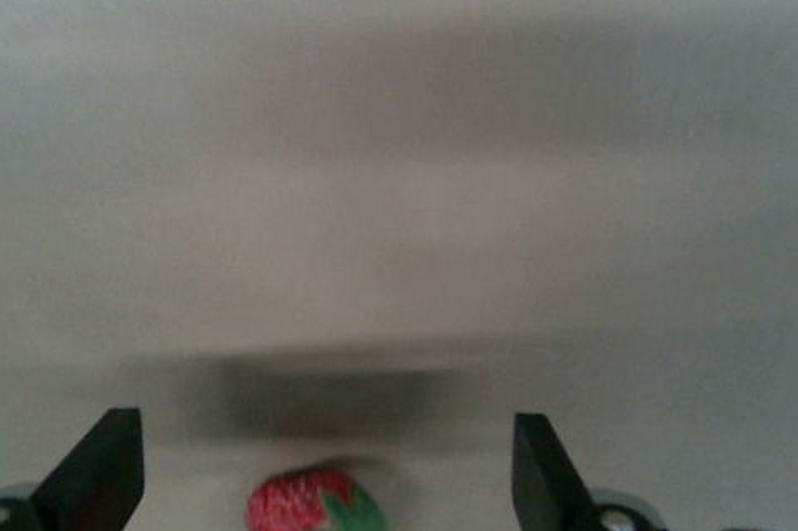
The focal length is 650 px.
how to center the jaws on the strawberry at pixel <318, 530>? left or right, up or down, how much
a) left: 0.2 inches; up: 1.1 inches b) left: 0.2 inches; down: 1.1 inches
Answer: b)
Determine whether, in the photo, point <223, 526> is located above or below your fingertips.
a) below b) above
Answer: a)
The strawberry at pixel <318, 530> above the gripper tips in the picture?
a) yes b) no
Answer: b)
